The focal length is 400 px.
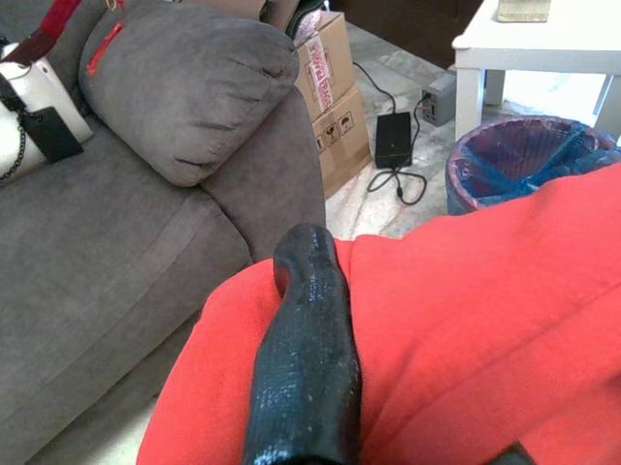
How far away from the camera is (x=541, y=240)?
0.220 ft

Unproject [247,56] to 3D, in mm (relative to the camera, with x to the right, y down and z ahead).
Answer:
(-93, -242, 549)

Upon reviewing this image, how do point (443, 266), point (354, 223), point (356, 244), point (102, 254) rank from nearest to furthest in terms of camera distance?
point (443, 266) < point (356, 244) < point (102, 254) < point (354, 223)

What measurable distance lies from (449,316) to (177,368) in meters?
0.057

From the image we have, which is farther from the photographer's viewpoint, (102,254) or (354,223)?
(354,223)

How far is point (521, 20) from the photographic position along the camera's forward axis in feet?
2.663

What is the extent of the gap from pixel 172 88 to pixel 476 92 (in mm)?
651

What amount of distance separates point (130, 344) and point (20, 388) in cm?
14.4

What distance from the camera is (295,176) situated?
2.384 ft

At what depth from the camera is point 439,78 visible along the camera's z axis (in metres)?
1.133

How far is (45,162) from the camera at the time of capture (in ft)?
2.392

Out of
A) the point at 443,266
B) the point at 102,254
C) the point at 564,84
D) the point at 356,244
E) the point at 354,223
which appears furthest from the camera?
the point at 564,84

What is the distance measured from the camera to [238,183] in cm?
64.8

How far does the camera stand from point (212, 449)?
65mm

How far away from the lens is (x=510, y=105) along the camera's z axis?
1.138 metres

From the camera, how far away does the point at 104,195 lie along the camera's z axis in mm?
626

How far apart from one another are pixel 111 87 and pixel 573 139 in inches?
31.97

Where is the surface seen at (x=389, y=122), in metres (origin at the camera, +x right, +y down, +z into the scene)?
(0.220, -0.320, 1.172)

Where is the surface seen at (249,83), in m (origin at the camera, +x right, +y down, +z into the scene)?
(-0.089, -0.203, 0.547)

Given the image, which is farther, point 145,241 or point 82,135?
point 82,135

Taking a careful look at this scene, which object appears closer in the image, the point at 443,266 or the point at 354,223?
the point at 443,266

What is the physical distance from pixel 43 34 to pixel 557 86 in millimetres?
1265

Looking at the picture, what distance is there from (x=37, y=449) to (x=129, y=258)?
1.129 feet
